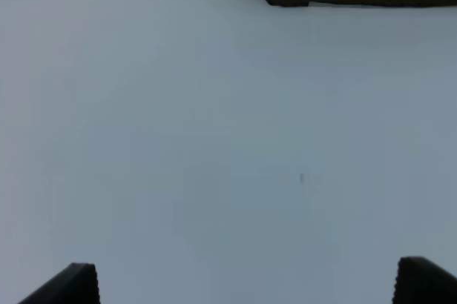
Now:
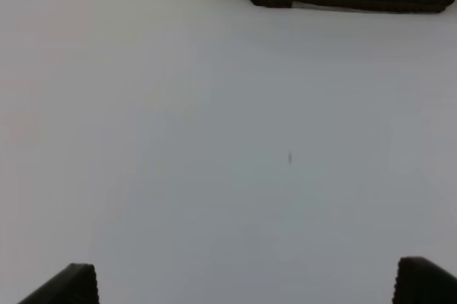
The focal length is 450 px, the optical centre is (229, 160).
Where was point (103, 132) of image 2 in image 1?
[127, 156]
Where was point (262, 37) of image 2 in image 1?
[279, 43]
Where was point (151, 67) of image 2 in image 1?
[169, 84]
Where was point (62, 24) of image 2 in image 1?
[79, 39]
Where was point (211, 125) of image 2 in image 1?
[228, 145]
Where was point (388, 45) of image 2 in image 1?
[409, 46]
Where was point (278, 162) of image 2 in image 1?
[294, 182]
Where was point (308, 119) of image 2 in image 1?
[323, 135]
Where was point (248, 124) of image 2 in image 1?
[265, 142]
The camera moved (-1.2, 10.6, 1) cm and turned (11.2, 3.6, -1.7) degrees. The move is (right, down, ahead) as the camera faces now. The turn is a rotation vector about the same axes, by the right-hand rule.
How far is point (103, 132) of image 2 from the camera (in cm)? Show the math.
Same point in image 1: (127, 156)
Lens distortion: small
Corrected for the turn = (127, 156) rotated by (-11.2, -3.6, 1.7) degrees = (94, 242)
Shift in y = 242 - 132 = 110 px
Pixels from centre = 242 - 160 = 82 px
Depth = (focal length · move down - pixels from centre · move ahead) / shift = (450 · 10.6 - 82 · 1) / 110 = (4770 - 82) / 110 = 4688 / 110 = 42.6 cm
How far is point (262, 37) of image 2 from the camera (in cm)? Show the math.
Same point in image 1: (279, 43)
Lens distortion: small
Corrected for the turn = (279, 43) rotated by (-11.2, -3.6, 1.7) degrees = (251, 135)
Shift in y = 135 - 37 = 98 px
Pixels from centre = 135 - 160 = -25 px
Depth = (focal length · move down - pixels from centre · move ahead) / shift = (450 · 10.6 - (-25) · 1) / 98 = (4770 - (-25)) / 98 = 4795 / 98 = 48.9 cm
